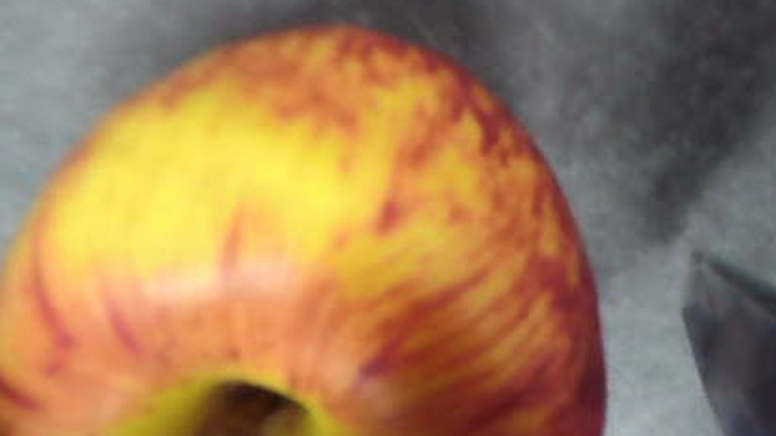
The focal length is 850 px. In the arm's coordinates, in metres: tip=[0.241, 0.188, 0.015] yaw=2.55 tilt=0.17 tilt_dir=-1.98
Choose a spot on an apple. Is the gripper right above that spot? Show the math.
Apple: pixel (284, 284)
Going straight down, the gripper lands at: (391, 273)
Gap right in the picture ≈ -0.008 m
Gap up in the picture ≈ 0.022 m
Picture right, in the arm's axes = (cos(yaw), sin(yaw)) = (cos(2.55), sin(2.55)) = (-0.830, 0.558)
Picture up, in the arm's axes = (-sin(yaw), cos(yaw)) = (-0.558, -0.830)
Move = gap right × picture right + gap up × picture up = -0.008 × (-0.830, 0.558) + 0.022 × (-0.558, -0.830) = (-0.006, -0.023) m
New position = tip + move = (0.241, 0.188) + (-0.006, -0.023) = (0.235, 0.165) m
Length of the move = √((-0.006)² + (-0.023)²) = 0.024 m
Lined up (within 0.02 m)? 0.024 ≥ 0.02, so no
